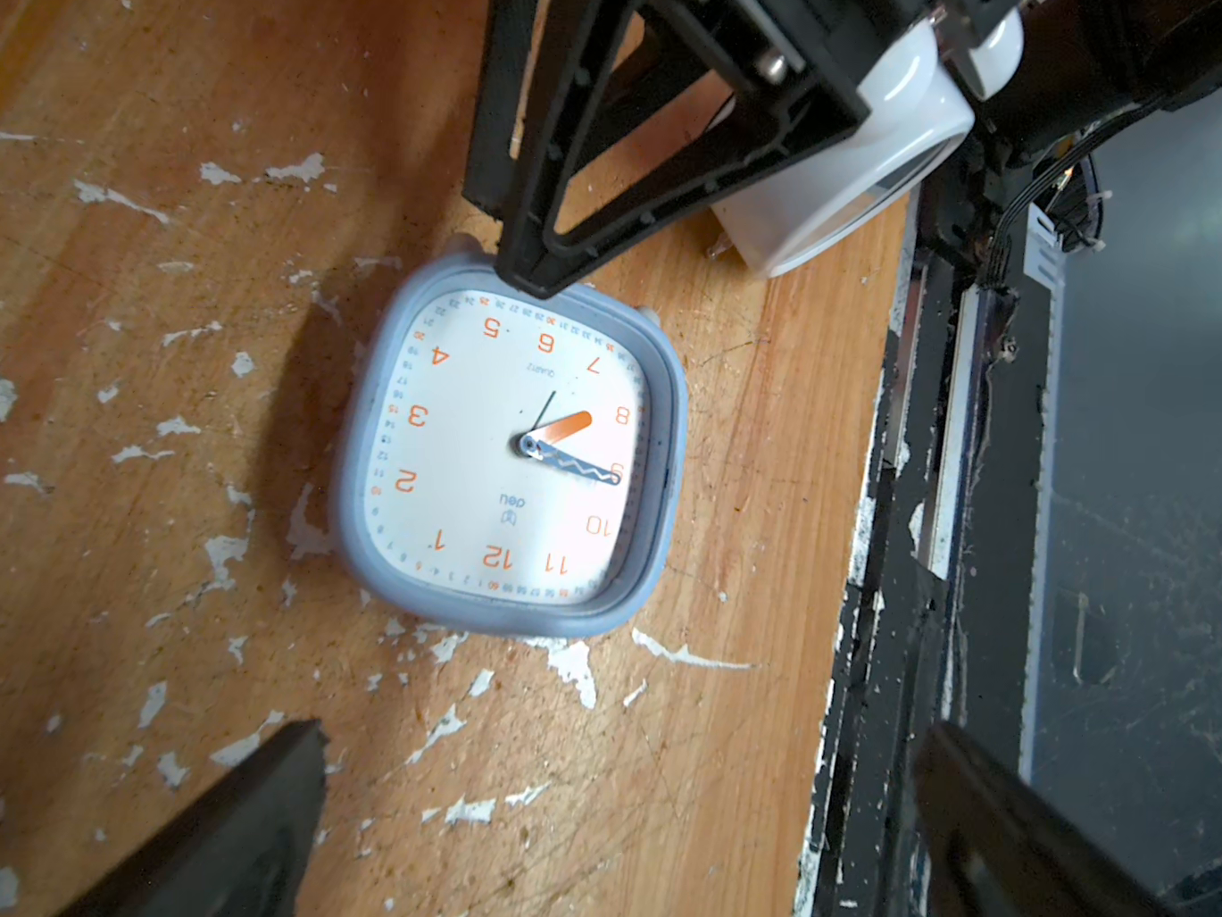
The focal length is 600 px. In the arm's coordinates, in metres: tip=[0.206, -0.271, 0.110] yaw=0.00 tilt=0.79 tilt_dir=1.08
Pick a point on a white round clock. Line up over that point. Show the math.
White round clock: at (505, 490)
Spot straight below the gripper: (477, 653)
Offset right in the image ≈ -0.002 m
Offset up in the image ≈ 0.043 m
Image right, in the arm's axes = (cos(yaw), sin(yaw)) = (cos(0.00), sin(0.00)) = (1.000, 0.000)
Image up, in the arm's axes = (-sin(yaw), cos(yaw)) = (0.000, 1.000)
Move = offset right × image right + offset up × image up = -0.002 × (1.000, 0.000) + 0.043 × (0.000, 1.000) = (-0.002, 0.043) m
Goal = tip + move = (0.206, -0.271) + (-0.002, 0.043) = (0.204, -0.228) m
Length of the move = √((-0.002)² + 0.043²) = 0.043 m
Lined up before moving (within 0.02 m)? 0.043 ≥ 0.02, so no
